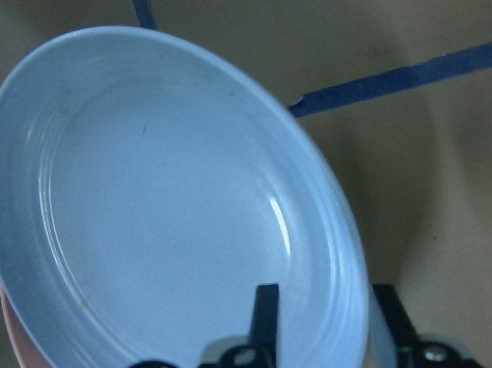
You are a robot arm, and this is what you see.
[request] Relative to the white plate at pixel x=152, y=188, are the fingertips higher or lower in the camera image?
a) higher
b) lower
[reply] b
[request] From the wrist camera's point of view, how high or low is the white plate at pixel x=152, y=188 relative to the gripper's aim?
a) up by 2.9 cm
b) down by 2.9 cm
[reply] a
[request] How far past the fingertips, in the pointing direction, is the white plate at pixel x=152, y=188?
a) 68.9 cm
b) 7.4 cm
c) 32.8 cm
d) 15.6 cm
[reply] b
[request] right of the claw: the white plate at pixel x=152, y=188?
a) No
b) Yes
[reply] a
